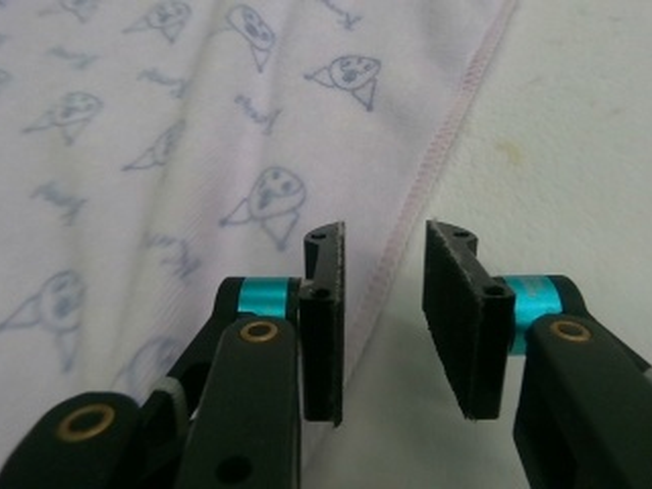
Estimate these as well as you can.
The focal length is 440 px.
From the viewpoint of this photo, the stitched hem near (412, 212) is 130 mm away.
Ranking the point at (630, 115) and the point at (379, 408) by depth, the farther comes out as the point at (630, 115).
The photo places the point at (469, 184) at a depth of 132 mm.
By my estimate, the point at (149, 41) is 188 mm from the camera.
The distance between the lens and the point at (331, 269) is 81 mm.
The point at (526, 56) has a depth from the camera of 154 mm.
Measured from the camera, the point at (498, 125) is 141 mm away.
